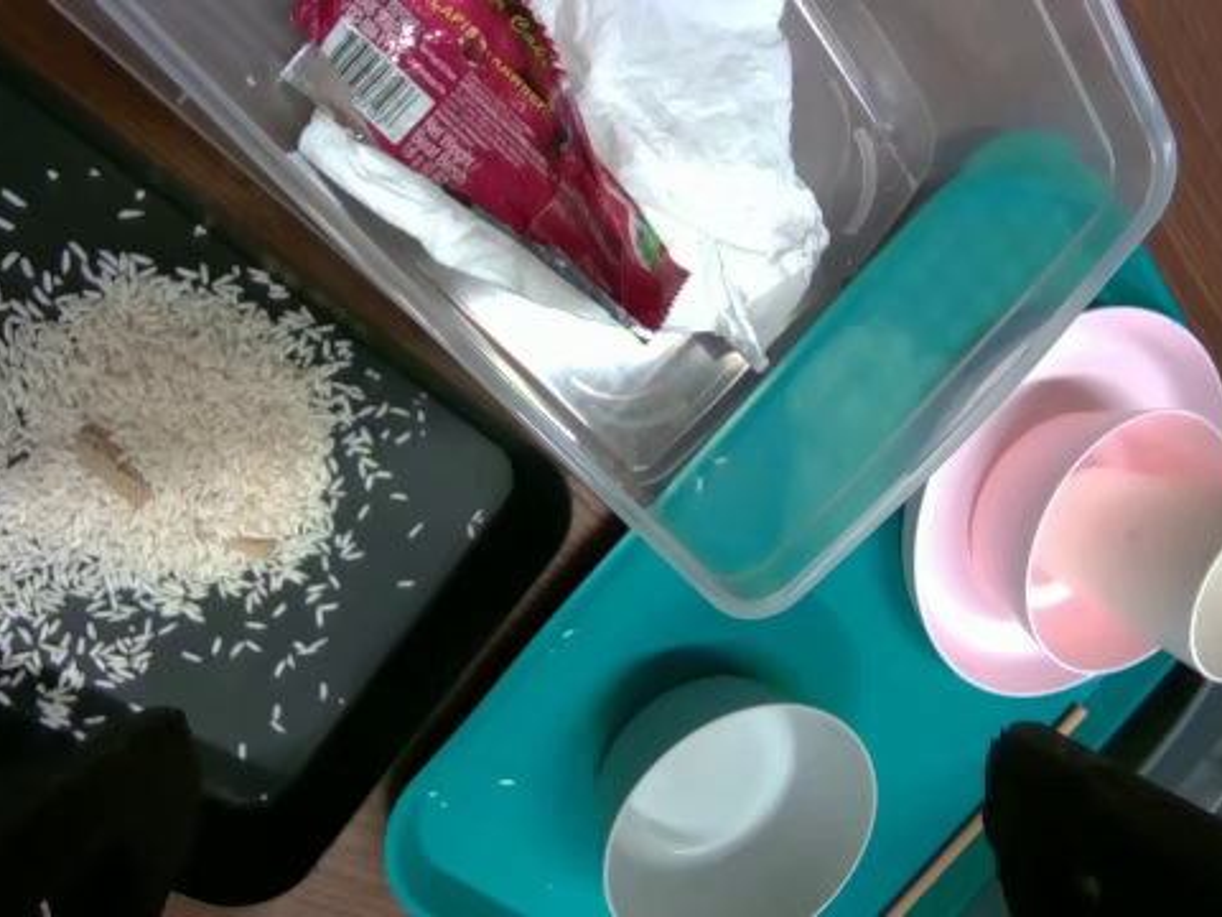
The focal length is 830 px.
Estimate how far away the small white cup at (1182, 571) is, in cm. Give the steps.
Real size ≈ 6.8 cm
Endpoints: (1169, 650), (1198, 484)
Apparent size = √((1198 - 1169)² + (650 - 484)²) = 169 px
Depth = focal length × real size / apparent size = 830 × 6.8 / 169 = 33.4 cm
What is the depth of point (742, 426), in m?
0.325
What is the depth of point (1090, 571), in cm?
36.1
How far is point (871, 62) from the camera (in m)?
0.302
